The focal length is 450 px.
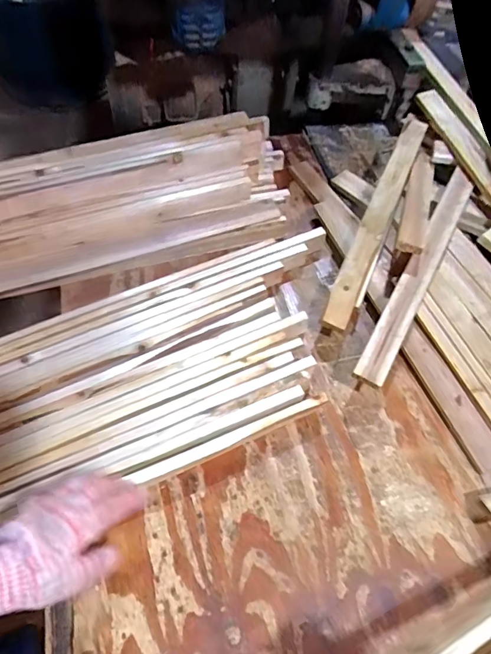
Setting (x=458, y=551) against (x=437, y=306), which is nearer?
(x=458, y=551)

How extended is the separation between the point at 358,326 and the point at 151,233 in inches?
13.88

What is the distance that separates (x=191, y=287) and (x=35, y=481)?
324 mm

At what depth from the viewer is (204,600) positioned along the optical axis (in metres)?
0.490

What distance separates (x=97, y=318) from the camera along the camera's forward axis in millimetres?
633

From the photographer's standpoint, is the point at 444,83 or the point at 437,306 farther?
the point at 444,83

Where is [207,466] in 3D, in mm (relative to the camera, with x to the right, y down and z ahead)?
(-48, 177, 572)

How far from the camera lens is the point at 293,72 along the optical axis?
111.1 cm

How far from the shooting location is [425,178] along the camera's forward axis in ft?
2.634

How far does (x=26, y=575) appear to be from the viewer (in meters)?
0.368

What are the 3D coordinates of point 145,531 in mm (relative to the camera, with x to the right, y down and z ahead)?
(-117, 239, 525)

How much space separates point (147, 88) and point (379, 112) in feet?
1.911

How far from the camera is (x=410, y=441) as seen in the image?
59.7cm

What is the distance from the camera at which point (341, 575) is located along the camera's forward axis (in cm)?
50.9

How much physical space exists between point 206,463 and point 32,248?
409 millimetres

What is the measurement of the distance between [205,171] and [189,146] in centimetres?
4.6

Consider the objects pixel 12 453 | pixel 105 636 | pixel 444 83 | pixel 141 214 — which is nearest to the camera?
pixel 105 636

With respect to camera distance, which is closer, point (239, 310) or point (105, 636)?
point (105, 636)

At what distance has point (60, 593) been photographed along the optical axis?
14.94 inches

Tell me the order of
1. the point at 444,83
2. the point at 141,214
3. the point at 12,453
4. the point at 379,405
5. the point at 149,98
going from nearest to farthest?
1. the point at 12,453
2. the point at 379,405
3. the point at 141,214
4. the point at 444,83
5. the point at 149,98

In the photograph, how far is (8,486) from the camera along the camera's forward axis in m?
0.505

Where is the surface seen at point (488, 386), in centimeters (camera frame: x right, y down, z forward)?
(33.2, 8.1, 61.4)

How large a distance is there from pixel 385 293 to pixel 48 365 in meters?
0.500
